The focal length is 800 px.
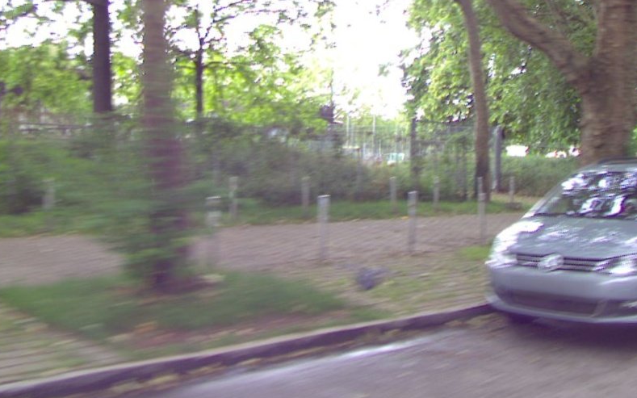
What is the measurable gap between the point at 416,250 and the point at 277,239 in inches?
90.7

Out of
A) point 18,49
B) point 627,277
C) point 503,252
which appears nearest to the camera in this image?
point 627,277

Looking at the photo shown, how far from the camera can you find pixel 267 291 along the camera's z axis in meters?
7.93

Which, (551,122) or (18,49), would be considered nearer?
(18,49)

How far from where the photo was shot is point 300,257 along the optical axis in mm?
11280

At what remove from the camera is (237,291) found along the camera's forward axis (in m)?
7.79

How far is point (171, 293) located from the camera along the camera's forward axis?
7.55m

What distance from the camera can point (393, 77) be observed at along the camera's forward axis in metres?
63.6

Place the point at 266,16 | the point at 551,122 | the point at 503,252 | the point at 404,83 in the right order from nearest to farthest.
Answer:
the point at 503,252 < the point at 266,16 < the point at 551,122 < the point at 404,83

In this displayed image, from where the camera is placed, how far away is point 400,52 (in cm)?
5352

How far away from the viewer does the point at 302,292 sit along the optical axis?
26.5 feet

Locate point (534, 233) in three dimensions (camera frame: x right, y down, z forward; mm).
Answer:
(2046, 318, 7976)

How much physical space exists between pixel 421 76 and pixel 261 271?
4440 centimetres

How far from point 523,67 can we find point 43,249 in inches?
1254

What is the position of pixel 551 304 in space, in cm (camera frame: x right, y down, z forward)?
(214, 94, 776)

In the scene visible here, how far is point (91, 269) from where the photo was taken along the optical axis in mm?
9243

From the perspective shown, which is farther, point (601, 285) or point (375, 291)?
point (375, 291)

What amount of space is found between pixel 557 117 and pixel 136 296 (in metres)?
33.5

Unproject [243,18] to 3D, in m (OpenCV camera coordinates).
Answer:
(-2.96, -6.78, 30.84)

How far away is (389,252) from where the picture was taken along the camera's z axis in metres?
12.4

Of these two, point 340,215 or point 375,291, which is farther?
point 340,215

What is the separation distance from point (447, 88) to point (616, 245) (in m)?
42.1

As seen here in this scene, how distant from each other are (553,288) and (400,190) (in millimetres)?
15426
